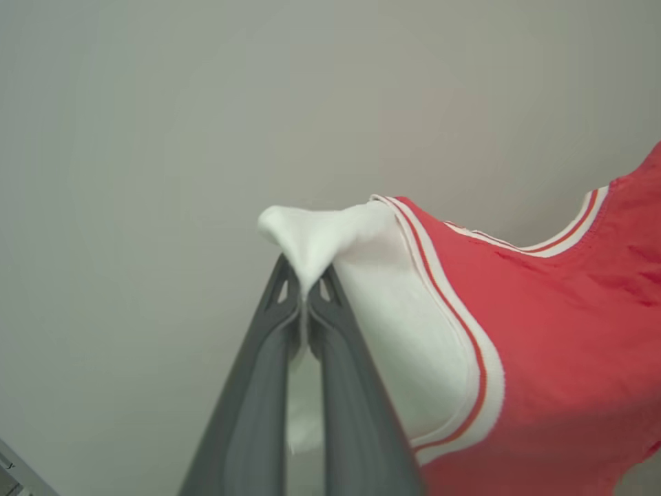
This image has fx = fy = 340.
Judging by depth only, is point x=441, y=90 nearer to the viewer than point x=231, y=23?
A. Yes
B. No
B. No

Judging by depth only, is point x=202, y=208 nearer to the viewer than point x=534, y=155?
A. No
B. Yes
B. Yes

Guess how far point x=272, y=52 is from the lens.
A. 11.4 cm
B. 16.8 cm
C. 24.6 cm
C. 24.6 cm

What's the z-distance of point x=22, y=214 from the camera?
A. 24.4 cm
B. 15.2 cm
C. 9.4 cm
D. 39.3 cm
A. 24.4 cm

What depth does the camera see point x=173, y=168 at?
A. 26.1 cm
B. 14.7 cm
A. 26.1 cm

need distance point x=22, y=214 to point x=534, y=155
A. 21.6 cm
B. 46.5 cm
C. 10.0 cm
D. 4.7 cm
B. 46.5 cm

